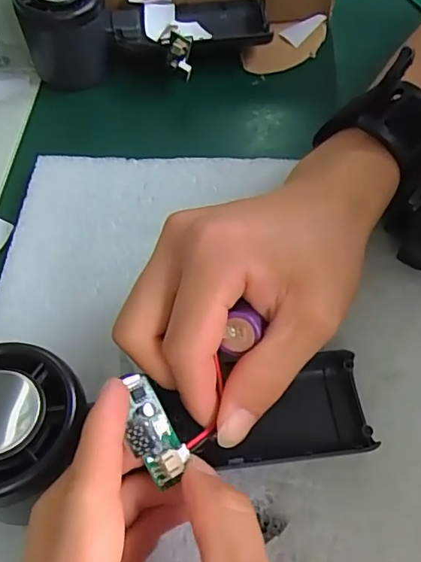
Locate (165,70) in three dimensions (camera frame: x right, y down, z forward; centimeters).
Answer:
(-3.1, -14.2, 34.2)

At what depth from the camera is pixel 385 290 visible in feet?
0.83

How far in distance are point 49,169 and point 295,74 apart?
0.18 metres

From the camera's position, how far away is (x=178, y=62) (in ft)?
1.08

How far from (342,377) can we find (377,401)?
0.03 metres

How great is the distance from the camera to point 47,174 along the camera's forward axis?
11.74 inches

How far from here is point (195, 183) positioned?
28.8cm

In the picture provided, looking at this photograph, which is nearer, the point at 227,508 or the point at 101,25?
the point at 227,508

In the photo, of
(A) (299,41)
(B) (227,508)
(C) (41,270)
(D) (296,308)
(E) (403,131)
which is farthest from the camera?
(A) (299,41)

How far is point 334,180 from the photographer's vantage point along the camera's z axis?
8.43 inches

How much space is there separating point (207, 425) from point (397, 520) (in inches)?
3.46

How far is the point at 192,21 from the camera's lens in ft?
1.17

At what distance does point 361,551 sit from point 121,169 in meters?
0.23

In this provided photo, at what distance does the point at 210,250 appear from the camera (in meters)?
0.17

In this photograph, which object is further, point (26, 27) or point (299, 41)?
point (299, 41)

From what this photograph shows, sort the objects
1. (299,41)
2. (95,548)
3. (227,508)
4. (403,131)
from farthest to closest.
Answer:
(299,41) → (403,131) → (227,508) → (95,548)

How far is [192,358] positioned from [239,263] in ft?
0.12

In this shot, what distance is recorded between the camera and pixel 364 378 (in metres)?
0.23

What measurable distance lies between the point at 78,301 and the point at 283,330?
120mm

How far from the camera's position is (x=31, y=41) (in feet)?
1.08

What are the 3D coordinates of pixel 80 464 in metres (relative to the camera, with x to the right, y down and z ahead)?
(-0.037, 0.053, 0.144)

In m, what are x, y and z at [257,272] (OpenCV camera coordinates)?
(0.016, -0.003, 0.175)

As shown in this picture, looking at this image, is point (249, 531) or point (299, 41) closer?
point (249, 531)
